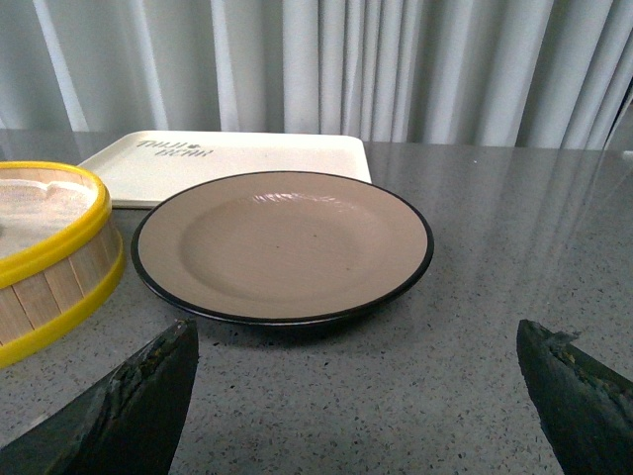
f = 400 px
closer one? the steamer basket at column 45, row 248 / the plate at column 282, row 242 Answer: steamer basket
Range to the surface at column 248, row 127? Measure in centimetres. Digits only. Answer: 68.4
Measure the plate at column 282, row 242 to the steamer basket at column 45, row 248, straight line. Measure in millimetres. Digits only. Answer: 169
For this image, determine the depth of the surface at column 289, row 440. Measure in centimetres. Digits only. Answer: 20.4
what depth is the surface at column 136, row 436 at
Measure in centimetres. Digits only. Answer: 7.3
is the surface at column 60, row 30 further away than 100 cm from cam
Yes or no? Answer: no
